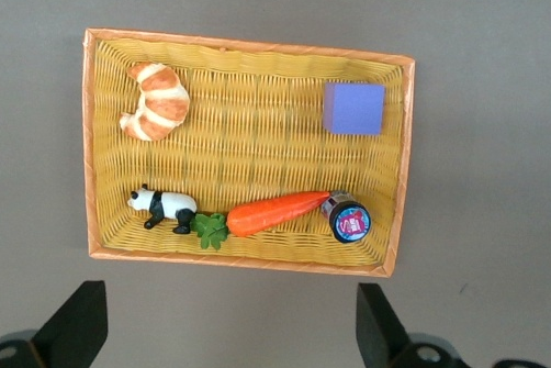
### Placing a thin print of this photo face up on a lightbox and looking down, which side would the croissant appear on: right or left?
left

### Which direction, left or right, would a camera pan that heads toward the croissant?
left

